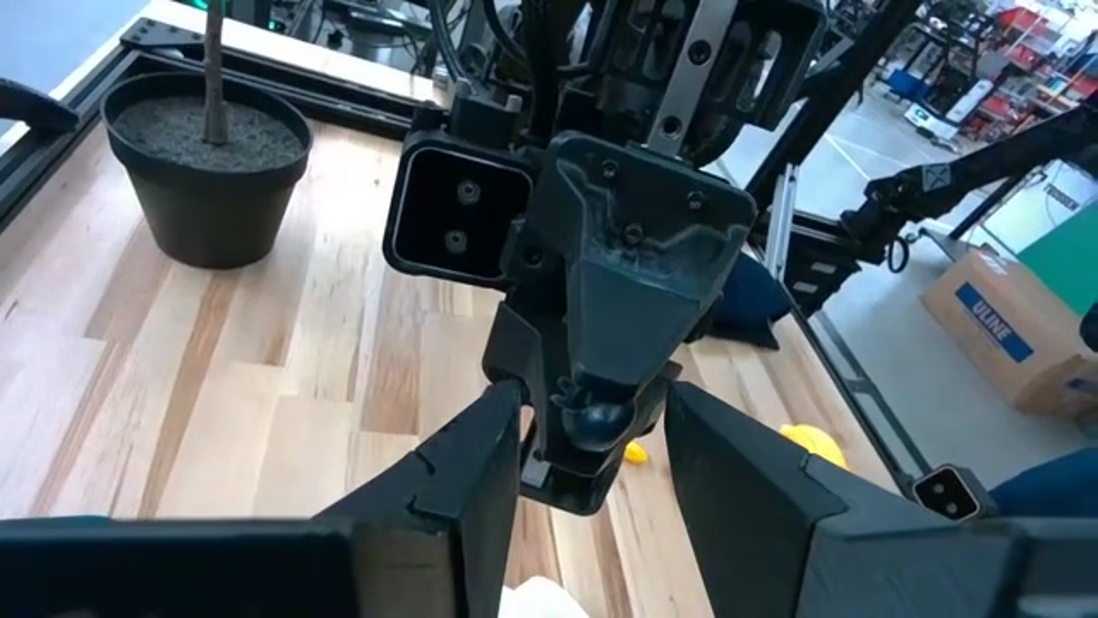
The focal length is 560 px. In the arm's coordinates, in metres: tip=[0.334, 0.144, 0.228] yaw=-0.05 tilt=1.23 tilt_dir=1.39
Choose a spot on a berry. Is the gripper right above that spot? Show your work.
Berry: at (591, 418)
Where the gripper would land: (603, 411)
Gap right in the picture: about -0.004 m
Gap up in the picture: about -0.004 m
Picture right, in the arm's axes = (cos(yaw), sin(yaw)) = (cos(-0.05), sin(-0.05)) = (0.999, -0.050)
Picture up, in the arm's axes = (-sin(yaw), cos(yaw)) = (0.050, 0.999)
Move = gap right * picture right + gap up * picture up = -0.004 * (0.999, -0.050) + (-0.004) * (0.050, 0.999) = (-0.004, -0.004) m
Target = tip + move = (0.334, 0.144) + (-0.004, -0.004) = (0.330, 0.140) m
Distance to move = sqrt((-0.004)^2 + (-0.004)^2) = 0.006 m
Lined up (within 0.02 m)? 0.006 < 0.02, so yes
